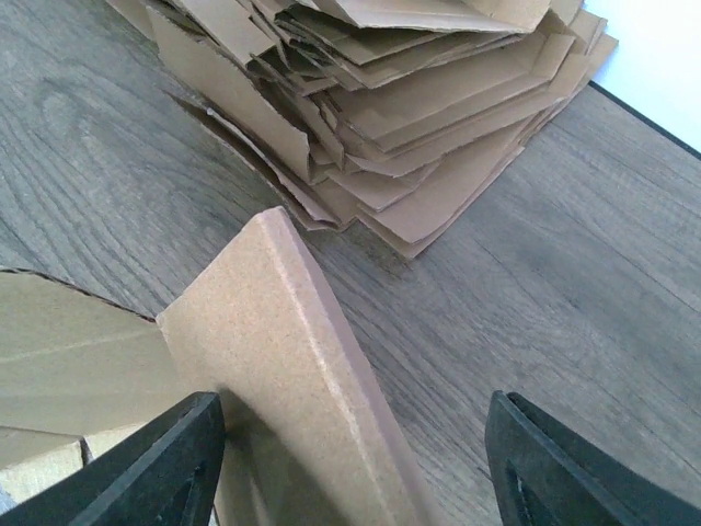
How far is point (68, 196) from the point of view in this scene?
337 millimetres

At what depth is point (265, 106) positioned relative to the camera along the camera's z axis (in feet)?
1.00

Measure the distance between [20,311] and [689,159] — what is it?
56.5 centimetres

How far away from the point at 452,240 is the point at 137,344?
28.1cm

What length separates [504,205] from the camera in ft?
1.27

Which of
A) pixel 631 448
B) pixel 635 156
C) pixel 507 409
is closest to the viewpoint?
pixel 507 409

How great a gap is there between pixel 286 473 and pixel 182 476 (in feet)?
0.07

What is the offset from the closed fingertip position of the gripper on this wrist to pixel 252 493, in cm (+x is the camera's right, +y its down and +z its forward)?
(-2.3, 1.7, 0.0)

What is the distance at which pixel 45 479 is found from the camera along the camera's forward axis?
0.25 metres

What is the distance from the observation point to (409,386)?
0.31 metres

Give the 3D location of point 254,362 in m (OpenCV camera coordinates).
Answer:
(-0.020, 0.021, 0.090)

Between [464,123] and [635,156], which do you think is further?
[635,156]

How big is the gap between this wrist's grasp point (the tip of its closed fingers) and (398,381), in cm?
22.2

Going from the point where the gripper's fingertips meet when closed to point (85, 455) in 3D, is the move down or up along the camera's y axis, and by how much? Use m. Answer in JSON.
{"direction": "down", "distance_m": 0.082}

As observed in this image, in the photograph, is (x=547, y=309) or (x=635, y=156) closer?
(x=547, y=309)

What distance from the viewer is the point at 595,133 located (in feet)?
1.45

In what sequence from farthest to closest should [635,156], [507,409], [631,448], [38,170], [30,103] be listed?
[635,156], [30,103], [38,170], [631,448], [507,409]

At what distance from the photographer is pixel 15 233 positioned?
0.32 meters

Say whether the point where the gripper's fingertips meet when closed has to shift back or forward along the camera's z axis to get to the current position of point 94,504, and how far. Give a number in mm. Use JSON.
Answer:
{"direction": "back", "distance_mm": 40}

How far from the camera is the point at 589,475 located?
0.201ft

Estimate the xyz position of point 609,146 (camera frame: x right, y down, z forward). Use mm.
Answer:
(268, -120, 435)

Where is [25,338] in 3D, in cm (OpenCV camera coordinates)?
(-8.4, 2.0, 11.0)

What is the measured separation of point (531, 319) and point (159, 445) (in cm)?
32.6

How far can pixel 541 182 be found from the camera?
40.3cm

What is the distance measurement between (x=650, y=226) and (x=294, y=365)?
0.43m

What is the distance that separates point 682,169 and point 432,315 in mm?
326

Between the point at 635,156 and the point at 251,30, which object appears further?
the point at 635,156
